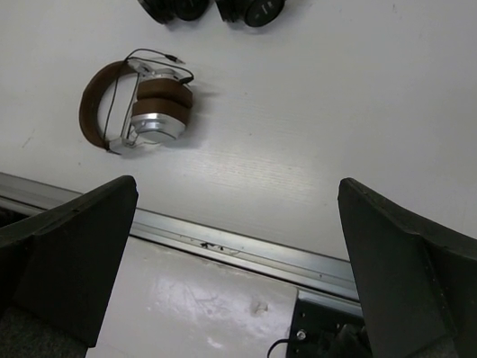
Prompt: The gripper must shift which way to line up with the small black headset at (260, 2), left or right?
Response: Right.

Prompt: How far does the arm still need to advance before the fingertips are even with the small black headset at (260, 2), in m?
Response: Roughly 0.379m.

